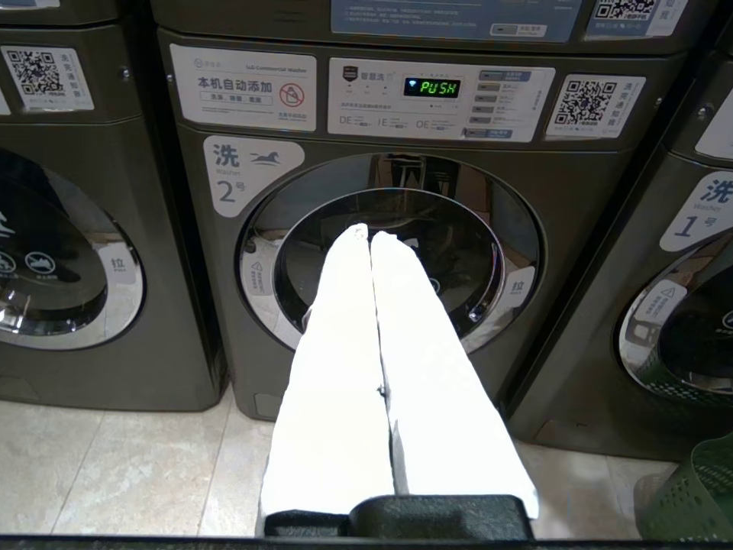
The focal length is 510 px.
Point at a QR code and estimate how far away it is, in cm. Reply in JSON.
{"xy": [33, 63], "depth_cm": 65.4}
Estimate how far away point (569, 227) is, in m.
0.80
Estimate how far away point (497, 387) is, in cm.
116.1
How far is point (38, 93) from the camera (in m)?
0.68
